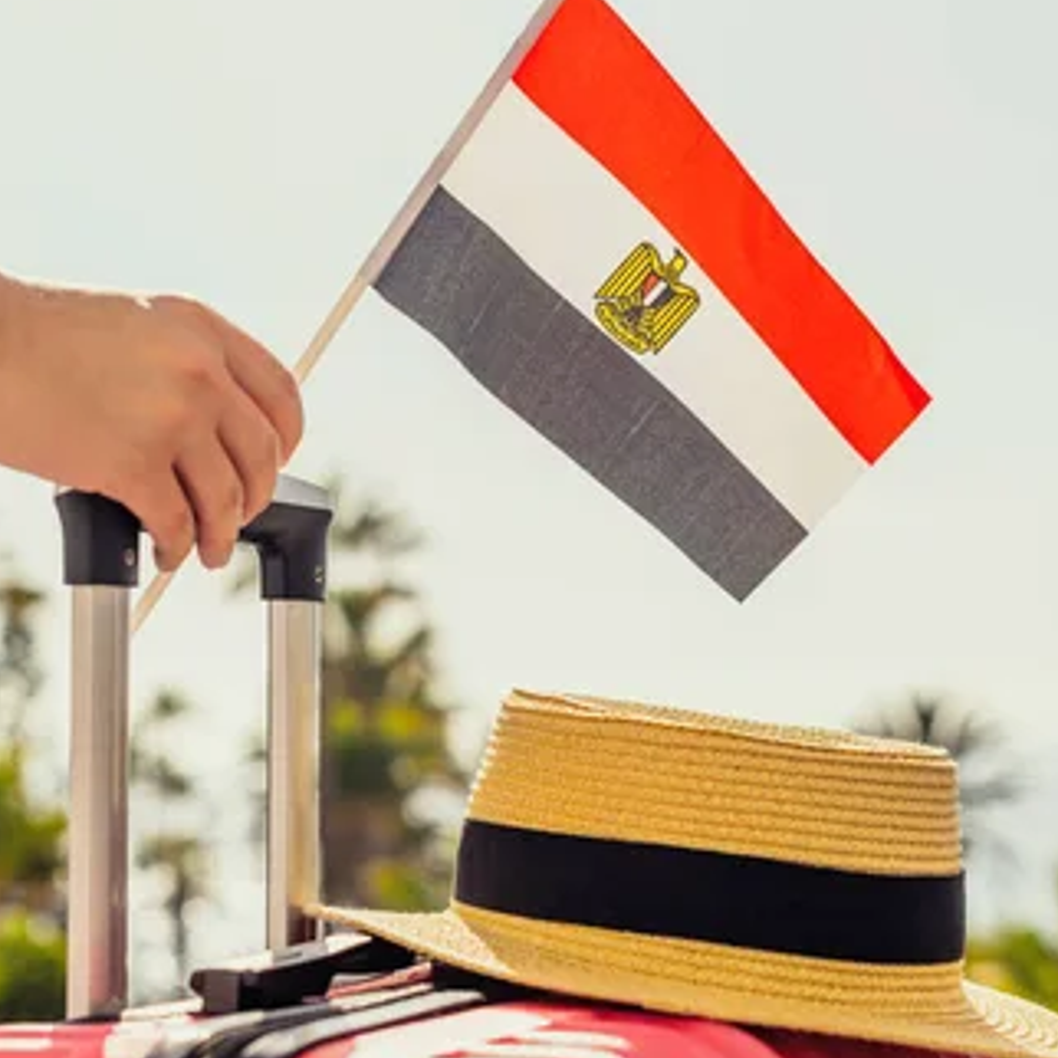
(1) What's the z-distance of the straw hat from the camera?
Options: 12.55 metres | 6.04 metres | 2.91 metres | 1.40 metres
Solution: 1.40 metres
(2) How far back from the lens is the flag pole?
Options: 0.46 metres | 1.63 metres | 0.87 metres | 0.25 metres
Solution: 1.63 metres
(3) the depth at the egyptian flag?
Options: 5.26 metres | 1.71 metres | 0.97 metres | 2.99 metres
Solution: 1.71 metres
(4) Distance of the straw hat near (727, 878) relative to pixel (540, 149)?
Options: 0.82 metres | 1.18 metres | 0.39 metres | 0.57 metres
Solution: 0.39 metres
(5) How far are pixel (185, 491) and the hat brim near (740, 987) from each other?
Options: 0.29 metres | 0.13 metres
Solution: 0.29 metres
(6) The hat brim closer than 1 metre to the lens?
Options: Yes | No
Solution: No
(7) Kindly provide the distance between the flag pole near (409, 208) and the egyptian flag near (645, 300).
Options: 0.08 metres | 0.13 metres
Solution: 0.13 metres
